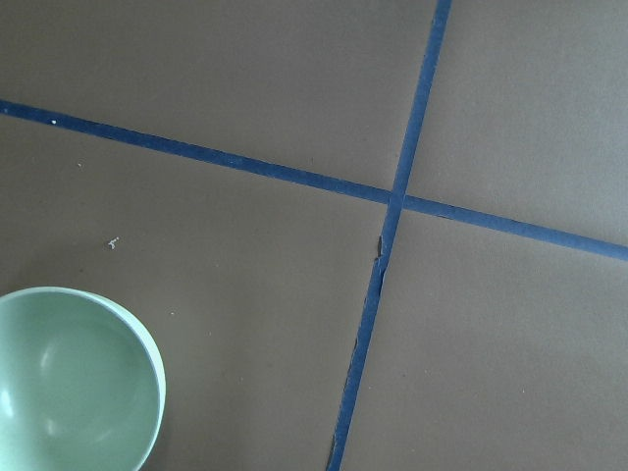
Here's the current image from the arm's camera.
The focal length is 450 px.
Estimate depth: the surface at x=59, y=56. approximately 32.1 centimeters
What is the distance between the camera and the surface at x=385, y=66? approximately 32.6 centimeters
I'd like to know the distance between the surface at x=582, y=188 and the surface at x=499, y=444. approximately 19.7 centimeters
